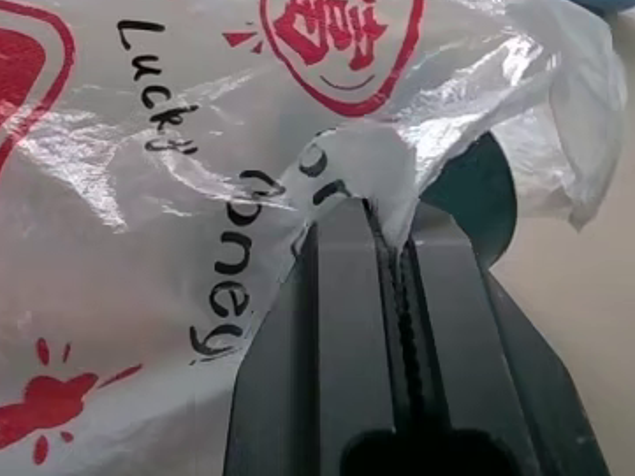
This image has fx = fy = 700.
**Who is nearer to the camera, the point at (27, 232) or the point at (350, 20)?**
The nearer one is the point at (27, 232).

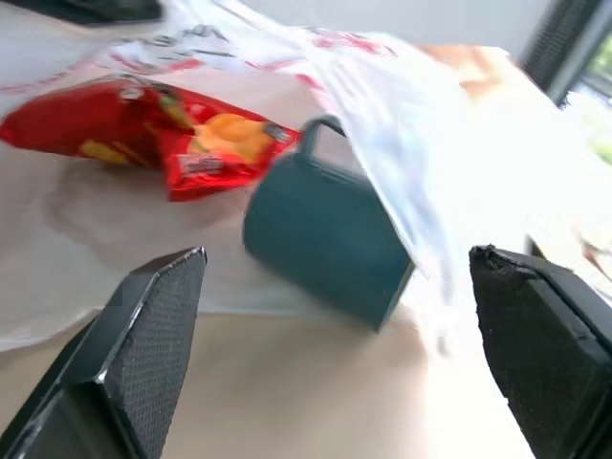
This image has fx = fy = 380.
**Who is nearer to the camera, the point at (246, 114) or the point at (528, 109)?**
The nearer one is the point at (246, 114).

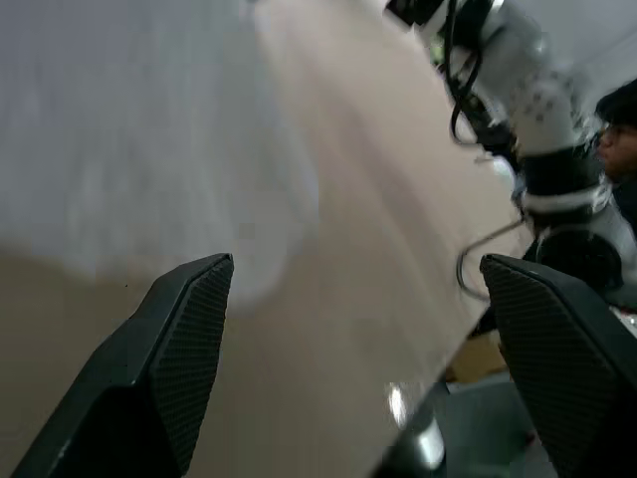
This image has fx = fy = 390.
**Who is nearer to the camera, the point at (593, 88) or the point at (276, 18)?**
The nearer one is the point at (593, 88).

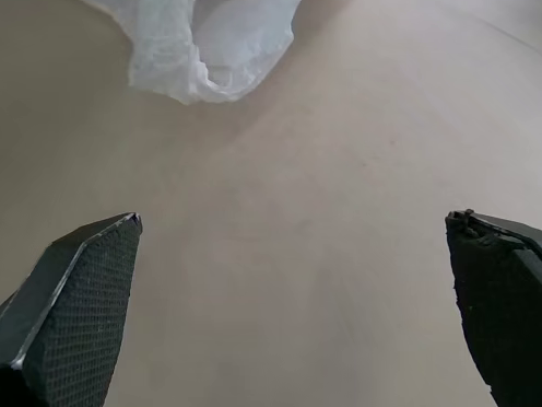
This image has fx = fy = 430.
**Who is nearer to the camera, the point at (120, 327) or the point at (280, 213)?**
The nearer one is the point at (120, 327).

